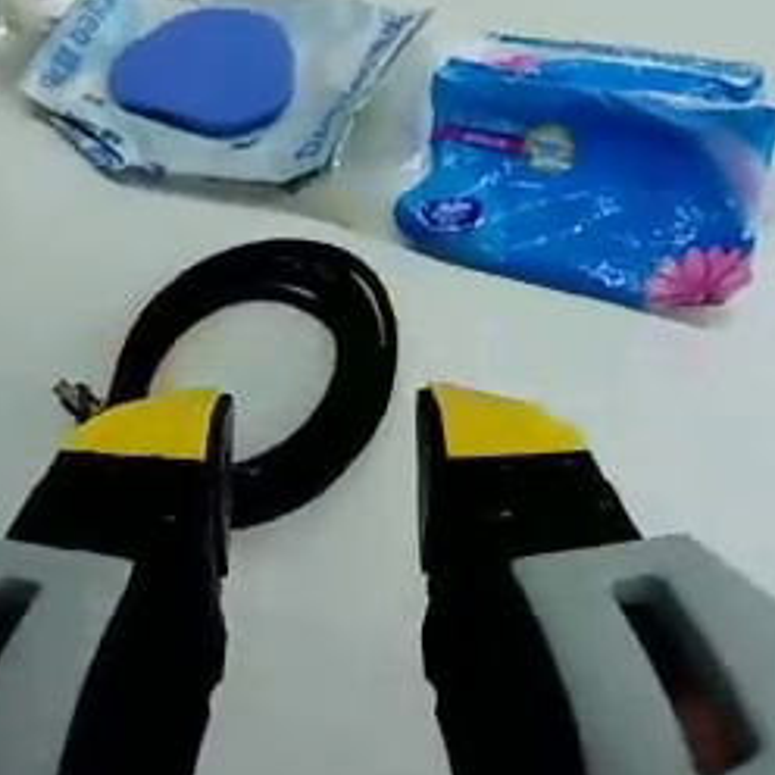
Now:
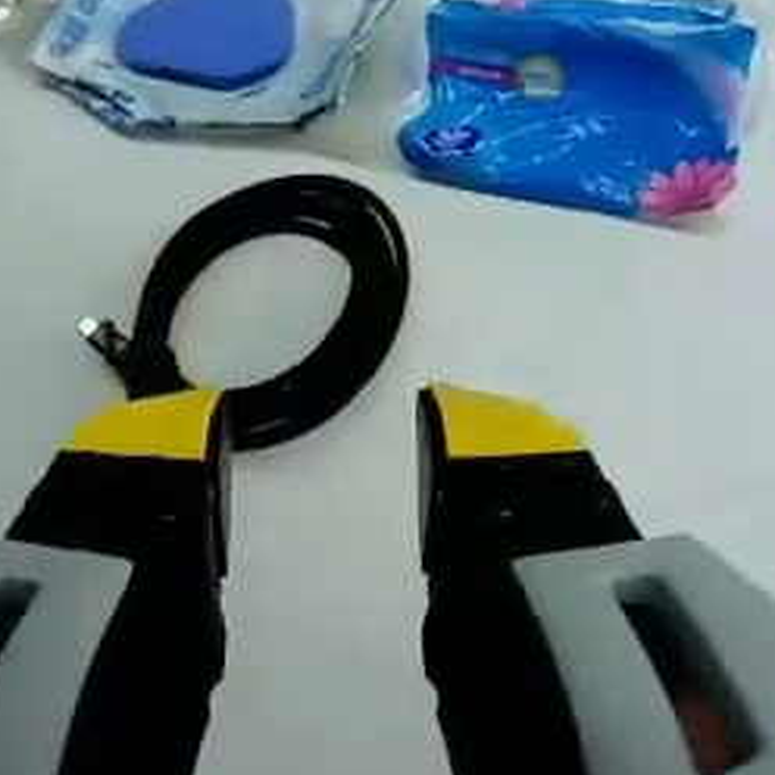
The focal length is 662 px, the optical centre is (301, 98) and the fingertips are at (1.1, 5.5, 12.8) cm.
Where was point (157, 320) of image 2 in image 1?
[135, 383]
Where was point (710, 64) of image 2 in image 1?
[732, 144]
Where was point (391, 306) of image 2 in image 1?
[378, 385]
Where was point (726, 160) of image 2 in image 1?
[741, 251]
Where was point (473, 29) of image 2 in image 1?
[481, 95]
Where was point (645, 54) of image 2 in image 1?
[662, 129]
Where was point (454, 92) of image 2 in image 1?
[457, 160]
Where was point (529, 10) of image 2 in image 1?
[543, 76]
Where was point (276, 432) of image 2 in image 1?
[257, 513]
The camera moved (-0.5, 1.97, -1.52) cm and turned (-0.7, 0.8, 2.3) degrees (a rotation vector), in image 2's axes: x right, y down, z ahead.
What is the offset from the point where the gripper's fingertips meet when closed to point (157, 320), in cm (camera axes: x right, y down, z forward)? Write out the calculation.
Match in image 1: (135, 383)
Lens distortion: too large to triangulate
Estimated depth: about 23.0 cm
Right of the camera: about -5.3 cm
Down from the camera: about 8.2 cm
Offset = (right, down, depth) - fingertips = (-5.3, 8.2, 23.0) - (1.1, 5.5, 12.8) = (-6.4, 2.7, 10.2) cm
Between the fingers? no
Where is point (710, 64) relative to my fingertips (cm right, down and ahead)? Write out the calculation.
Match in image 1: (732, 144)
Lens distortion: too large to triangulate
Estimated depth: about 20.3 cm
Right of the camera: about 14.6 cm
Down from the camera: about -1.2 cm
Offset = (right, down, depth) - fingertips = (14.6, -1.2, 20.3) - (1.1, 5.5, 12.8) = (13.5, -6.7, 7.5) cm
Between the fingers? no
